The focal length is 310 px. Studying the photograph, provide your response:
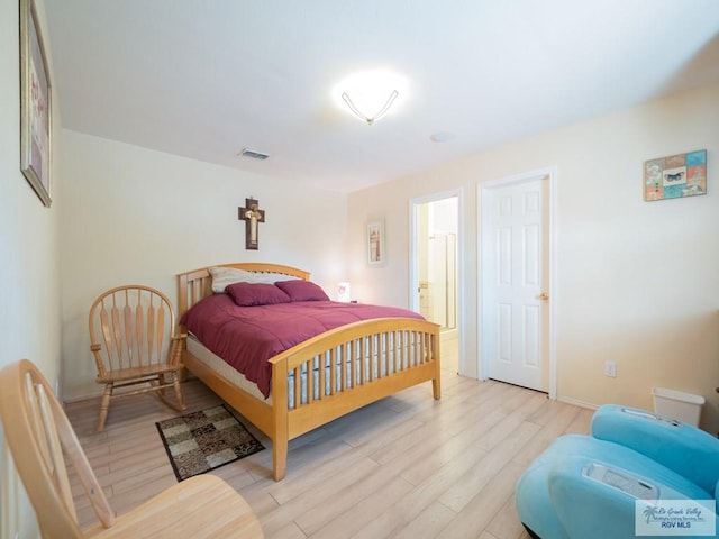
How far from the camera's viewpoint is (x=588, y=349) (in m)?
2.57

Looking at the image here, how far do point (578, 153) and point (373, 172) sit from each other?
2099 mm

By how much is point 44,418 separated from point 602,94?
11.0 ft

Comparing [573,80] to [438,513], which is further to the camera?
[573,80]

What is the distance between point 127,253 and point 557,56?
378cm

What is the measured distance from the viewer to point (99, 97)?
86.5 inches

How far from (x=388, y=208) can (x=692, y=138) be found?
2.86 metres

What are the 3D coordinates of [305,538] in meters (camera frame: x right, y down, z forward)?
(-0.24, 1.18, 1.35)

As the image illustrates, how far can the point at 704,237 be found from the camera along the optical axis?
209 centimetres

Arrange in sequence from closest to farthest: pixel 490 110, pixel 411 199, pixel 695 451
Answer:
1. pixel 695 451
2. pixel 490 110
3. pixel 411 199

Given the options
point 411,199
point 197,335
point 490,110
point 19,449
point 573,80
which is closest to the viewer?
point 19,449

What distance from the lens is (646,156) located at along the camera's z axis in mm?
2291

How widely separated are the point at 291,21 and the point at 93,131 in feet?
7.76

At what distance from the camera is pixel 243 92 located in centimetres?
213

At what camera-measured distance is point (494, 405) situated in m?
2.63

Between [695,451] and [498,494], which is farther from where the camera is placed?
[498,494]

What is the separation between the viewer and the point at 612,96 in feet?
7.22

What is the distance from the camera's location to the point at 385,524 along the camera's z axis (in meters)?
1.42

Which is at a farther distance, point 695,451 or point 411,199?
point 411,199

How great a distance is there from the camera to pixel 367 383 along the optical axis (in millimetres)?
2229

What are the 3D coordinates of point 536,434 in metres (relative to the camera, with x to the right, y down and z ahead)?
(1.25, 1.17, 2.18)

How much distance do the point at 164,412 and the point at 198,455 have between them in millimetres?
832

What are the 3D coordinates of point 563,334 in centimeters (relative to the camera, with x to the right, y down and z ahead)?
(178, 56, 269)
